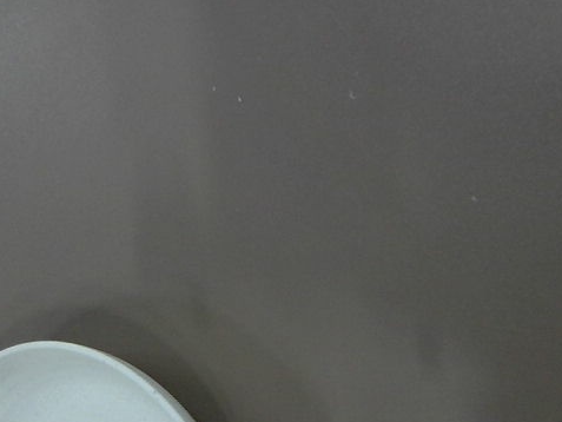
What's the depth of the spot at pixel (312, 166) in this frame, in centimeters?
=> Maybe 23.5 cm.
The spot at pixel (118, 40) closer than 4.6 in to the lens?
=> no
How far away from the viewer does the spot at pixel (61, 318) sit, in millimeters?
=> It's roughly 288 mm from the lens.
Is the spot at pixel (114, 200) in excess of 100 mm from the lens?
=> yes
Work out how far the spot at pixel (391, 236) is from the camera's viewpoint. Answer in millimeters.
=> 222 mm from the camera.
